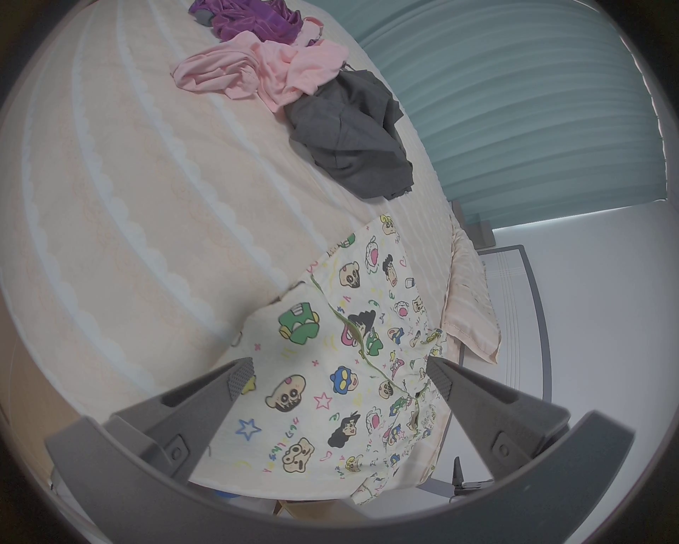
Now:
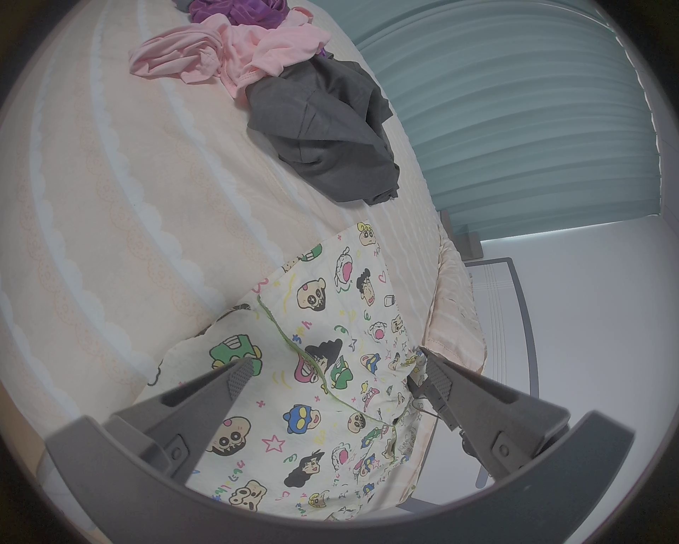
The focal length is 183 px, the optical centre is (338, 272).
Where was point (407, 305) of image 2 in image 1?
[425, 288]
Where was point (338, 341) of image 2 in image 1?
[373, 312]
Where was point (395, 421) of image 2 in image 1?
[417, 395]
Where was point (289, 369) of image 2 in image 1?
[336, 333]
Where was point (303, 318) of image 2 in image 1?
[344, 293]
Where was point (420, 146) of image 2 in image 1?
[428, 139]
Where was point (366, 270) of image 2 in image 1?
[389, 256]
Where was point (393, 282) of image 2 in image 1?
[412, 266]
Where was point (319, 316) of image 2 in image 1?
[355, 292]
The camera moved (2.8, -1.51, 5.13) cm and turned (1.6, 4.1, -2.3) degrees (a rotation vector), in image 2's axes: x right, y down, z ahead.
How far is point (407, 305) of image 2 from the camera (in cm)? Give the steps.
In image 1: (425, 288)
Lens distortion: small
With the camera's turn undone = (425, 288) rotated by (-1.6, -4.1, 2.3) degrees = (409, 296)
Disparity in y = 296 − 305 = -9 px, too small to triangulate
Depth by eye ≈ 44.1 cm
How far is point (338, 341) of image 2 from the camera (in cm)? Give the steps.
In image 1: (373, 312)
Lens distortion: small
With the camera's turn undone = (373, 312) rotated by (-1.6, -4.1, 2.3) degrees = (358, 318)
Disparity in y = 318 − 341 = -23 px
Pixels from centre = 318 − 272 = 46 px
Depth = (focal length × move down − pixels from centre × move ahead) ÷ disparity = (183 × (-1.51) − 46 × 5.13) ÷ (-23) = (-276.33 − 235.98) ÷ (-23) = -512.31 ÷ (-23) = 22.3 cm
